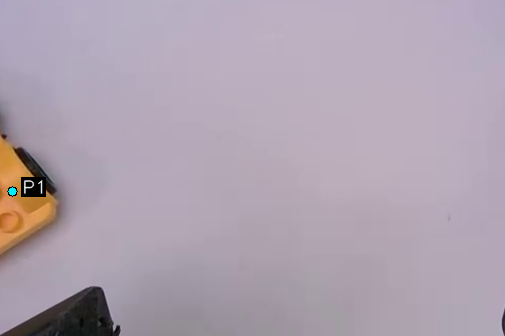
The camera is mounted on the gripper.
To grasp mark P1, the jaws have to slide left.
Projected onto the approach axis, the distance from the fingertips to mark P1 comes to 7.9 centimetres.
